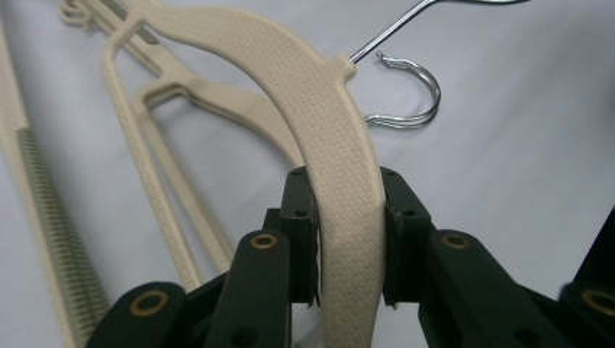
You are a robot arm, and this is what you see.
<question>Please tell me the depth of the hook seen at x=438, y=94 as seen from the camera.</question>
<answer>185 millimetres</answer>
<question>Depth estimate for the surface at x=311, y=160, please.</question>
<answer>81 millimetres</answer>
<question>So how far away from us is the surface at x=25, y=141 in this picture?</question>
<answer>151 millimetres</answer>
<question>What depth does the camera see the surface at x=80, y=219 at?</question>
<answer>139 millimetres</answer>
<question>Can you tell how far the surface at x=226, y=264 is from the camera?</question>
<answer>134 millimetres</answer>
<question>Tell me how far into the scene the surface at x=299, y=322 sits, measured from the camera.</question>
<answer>123 millimetres</answer>
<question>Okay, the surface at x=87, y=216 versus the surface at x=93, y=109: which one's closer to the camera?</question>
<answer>the surface at x=87, y=216</answer>
